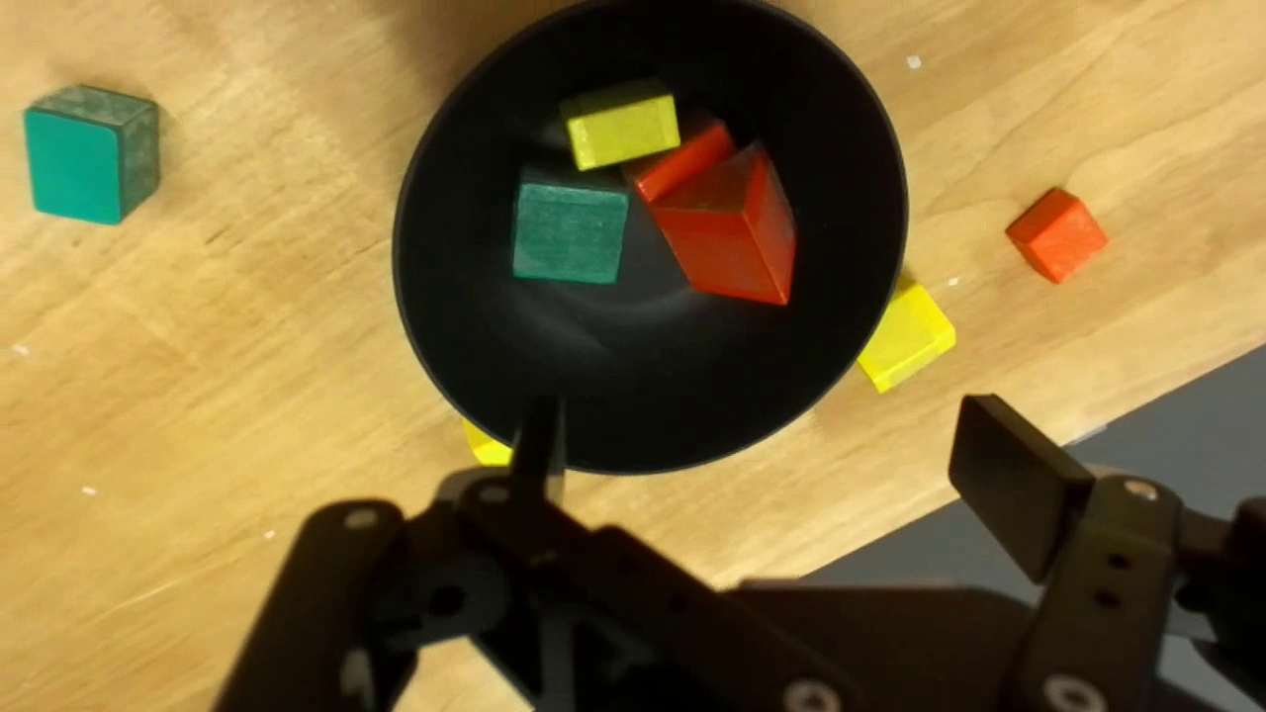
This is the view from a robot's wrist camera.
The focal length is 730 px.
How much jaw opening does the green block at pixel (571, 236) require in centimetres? It measures about 4.0cm.
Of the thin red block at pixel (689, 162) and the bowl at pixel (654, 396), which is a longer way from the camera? It's the bowl.
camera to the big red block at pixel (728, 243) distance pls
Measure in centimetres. It's roughly 25.1cm from the lens.
